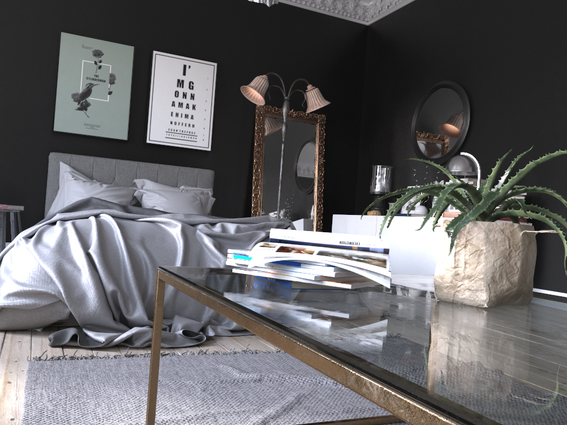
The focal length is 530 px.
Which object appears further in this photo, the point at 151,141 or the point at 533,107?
the point at 151,141

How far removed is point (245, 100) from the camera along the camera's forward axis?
6.57 metres

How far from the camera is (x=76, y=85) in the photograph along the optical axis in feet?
18.7

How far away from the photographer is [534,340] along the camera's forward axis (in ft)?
2.75

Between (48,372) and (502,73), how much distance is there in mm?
4667

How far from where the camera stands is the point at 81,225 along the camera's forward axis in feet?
11.0

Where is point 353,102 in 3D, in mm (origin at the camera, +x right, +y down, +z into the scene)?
(951, -1500, 7234)

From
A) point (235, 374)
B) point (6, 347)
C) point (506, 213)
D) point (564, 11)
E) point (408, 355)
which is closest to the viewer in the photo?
point (408, 355)

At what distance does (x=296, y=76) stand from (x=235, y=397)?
5361mm

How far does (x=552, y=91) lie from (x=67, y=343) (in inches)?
168

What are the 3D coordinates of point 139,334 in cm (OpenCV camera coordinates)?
(-78, 66, 285)

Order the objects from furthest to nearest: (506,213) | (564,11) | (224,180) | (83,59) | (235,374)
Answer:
(224,180) → (83,59) → (564,11) → (235,374) → (506,213)

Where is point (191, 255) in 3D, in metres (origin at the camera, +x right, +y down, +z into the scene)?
(-0.60, 0.29, 3.48)

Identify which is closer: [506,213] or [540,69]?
[506,213]

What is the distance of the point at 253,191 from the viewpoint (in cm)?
649

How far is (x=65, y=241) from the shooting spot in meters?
3.20

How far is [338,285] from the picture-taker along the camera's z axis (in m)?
1.16

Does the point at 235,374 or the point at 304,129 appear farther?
the point at 304,129

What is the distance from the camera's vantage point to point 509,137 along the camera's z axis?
498cm

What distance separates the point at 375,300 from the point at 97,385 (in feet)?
4.82

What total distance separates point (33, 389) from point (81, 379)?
208mm

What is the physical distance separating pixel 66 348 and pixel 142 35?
4297 millimetres

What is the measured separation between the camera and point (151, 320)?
326 cm
